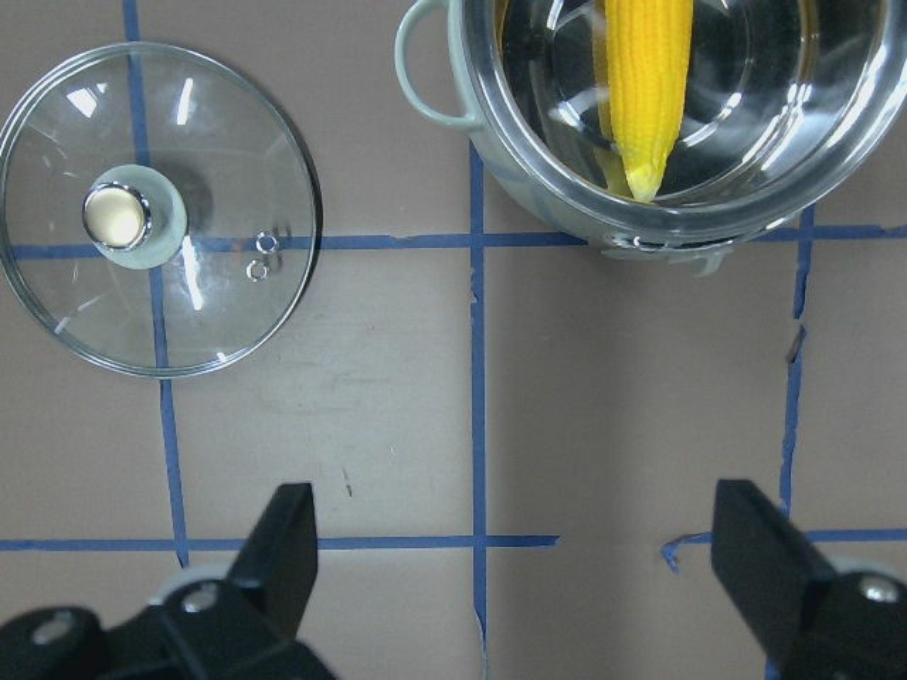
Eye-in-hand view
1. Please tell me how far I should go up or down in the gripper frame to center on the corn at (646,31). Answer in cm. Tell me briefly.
Move the gripper 16.2 centimeters up.
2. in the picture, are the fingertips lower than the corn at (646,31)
Yes.
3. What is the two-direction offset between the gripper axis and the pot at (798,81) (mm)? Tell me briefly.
Go 175 millimeters to the right and 137 millimeters up.
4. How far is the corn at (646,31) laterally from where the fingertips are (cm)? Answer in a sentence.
Measured sideways from the fingers, the position of the corn at (646,31) is 8.4 centimeters to the right.
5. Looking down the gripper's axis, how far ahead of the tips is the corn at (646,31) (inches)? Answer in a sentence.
Along where the gripper points, the separation between its tips and the corn at (646,31) is 9.8 inches.
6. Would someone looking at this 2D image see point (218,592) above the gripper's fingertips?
No.
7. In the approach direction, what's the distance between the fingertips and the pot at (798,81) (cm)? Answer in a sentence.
For the fingertips to be even with the pot at (798,81), the arm must advance 26.0 centimeters.
